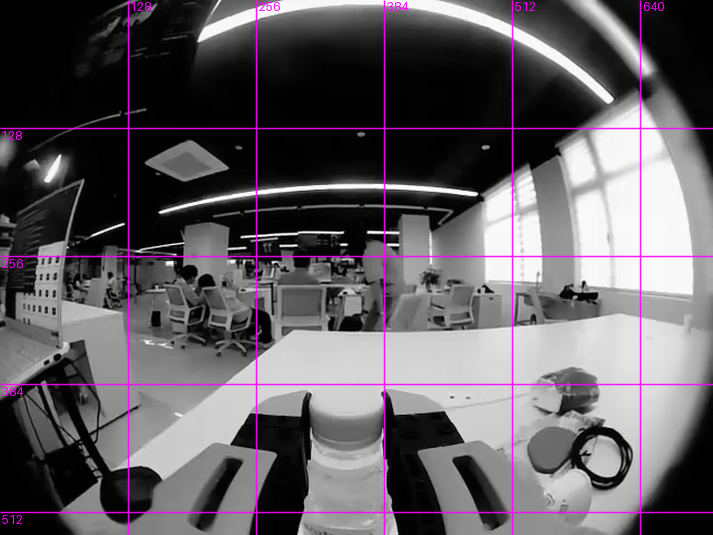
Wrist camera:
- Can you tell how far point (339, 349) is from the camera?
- 0.77 m
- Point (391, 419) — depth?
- 0.08 m
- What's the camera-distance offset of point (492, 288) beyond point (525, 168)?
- 0.95 m
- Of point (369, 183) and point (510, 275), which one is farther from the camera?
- point (369, 183)
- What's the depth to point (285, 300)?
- 2.38 m
